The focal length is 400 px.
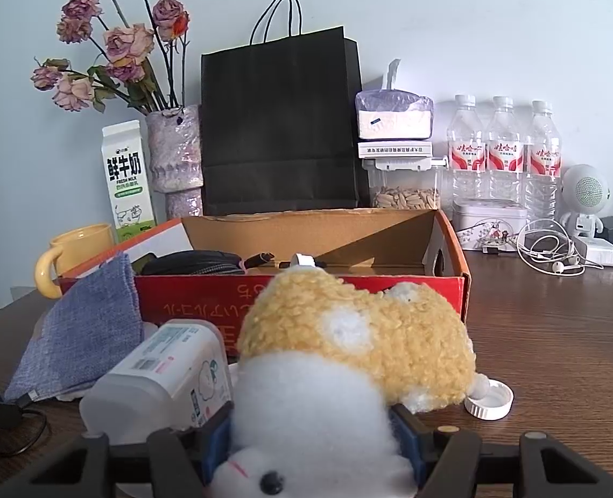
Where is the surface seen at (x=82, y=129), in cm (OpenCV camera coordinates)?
(-54.4, -31.4, 84.6)

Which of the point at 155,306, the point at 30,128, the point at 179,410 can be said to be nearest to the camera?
the point at 179,410

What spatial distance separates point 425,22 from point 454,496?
69.2 centimetres

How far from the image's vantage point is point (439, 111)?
1.999ft

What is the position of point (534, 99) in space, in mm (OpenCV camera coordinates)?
(367, -263, 552)

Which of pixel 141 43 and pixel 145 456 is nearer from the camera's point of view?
pixel 145 456

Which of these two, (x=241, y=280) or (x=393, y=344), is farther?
(x=241, y=280)

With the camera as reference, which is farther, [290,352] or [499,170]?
[499,170]

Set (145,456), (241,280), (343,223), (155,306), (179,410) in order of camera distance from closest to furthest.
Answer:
(145,456) → (179,410) → (241,280) → (155,306) → (343,223)

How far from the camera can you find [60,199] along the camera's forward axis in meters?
0.930

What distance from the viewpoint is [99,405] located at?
0.147 metres

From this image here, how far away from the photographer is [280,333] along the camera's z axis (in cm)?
12.5

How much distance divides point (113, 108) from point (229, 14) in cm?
34.0

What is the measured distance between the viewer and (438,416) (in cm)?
20.9

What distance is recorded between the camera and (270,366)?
11.7cm

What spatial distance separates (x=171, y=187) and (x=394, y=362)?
24.38 inches

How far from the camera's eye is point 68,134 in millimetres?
863

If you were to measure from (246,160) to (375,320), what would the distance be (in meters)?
0.540

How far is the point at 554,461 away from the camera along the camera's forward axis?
6.6cm

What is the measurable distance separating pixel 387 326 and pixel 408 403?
27 millimetres

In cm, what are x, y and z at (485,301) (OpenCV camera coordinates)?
(17.3, 4.7, 35.9)

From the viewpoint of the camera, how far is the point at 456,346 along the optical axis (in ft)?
0.447

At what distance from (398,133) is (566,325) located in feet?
1.081
